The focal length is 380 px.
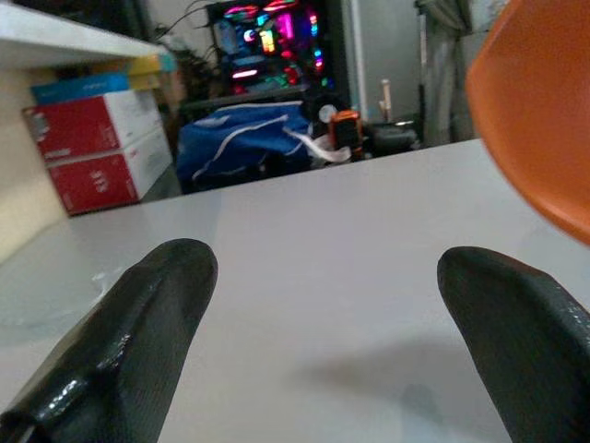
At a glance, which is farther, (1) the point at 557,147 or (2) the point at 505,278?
(1) the point at 557,147

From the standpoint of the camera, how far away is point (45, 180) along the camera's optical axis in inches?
27.09

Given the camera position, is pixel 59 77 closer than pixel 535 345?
No

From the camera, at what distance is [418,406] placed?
0.725ft

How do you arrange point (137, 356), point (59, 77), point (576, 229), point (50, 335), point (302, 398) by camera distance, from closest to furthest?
point (137, 356) → point (576, 229) → point (302, 398) → point (50, 335) → point (59, 77)

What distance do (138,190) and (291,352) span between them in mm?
581

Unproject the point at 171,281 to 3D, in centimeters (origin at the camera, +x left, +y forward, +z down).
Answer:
(2.5, 7.6, 1.2)

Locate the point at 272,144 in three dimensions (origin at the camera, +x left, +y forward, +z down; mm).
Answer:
(53, 778, -161)

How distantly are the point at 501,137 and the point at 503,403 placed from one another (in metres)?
0.167

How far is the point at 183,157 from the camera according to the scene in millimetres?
805

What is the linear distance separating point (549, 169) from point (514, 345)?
0.555ft

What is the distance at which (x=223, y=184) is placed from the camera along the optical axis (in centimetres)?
81.8

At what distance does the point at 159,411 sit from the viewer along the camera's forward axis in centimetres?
7.3

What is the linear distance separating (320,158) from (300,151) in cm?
4.6

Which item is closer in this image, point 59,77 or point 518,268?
point 518,268

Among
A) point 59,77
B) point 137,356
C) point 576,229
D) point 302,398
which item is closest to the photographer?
point 137,356

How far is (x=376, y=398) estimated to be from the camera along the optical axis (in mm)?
231

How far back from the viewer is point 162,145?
95.8 centimetres

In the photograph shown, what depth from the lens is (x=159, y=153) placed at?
3.021 feet

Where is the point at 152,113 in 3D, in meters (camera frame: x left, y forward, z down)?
(0.359, 0.925, -0.270)

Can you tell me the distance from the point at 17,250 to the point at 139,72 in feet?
1.467

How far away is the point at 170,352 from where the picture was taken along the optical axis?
0.249 feet

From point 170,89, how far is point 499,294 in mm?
1126
